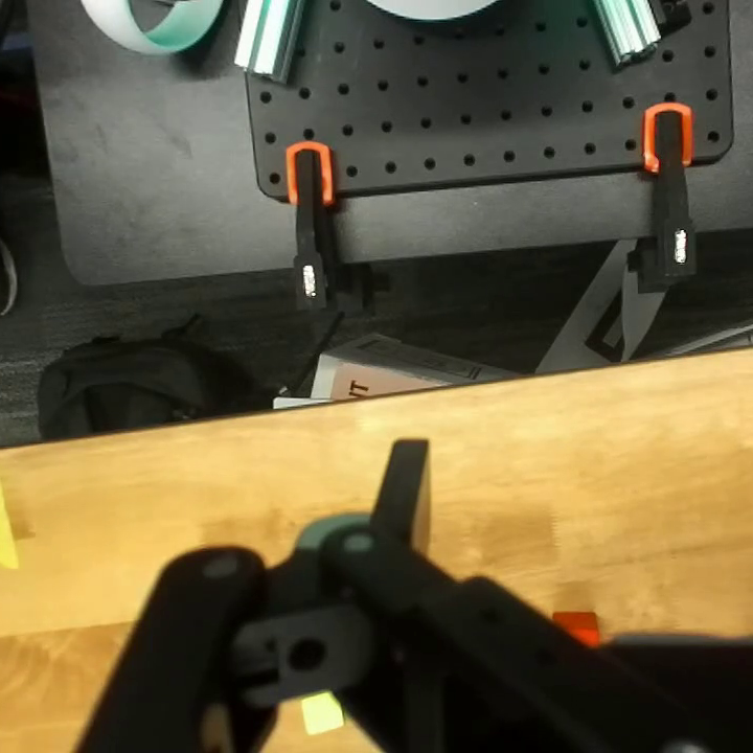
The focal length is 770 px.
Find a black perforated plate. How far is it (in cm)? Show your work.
Pixel: (442, 106)
Edge pixels: (249, 102), (729, 75)
Size in pixels = sqrt((729 - 249)^2 + (102 - 75)^2) = 481 px
True size: about 31.6 cm
Distance from the camera = focal length * true size / size in pixels = 770 * 31.6 / 481 = 50.6 cm
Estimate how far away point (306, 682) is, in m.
0.114
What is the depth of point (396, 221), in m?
0.532
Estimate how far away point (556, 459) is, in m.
0.559
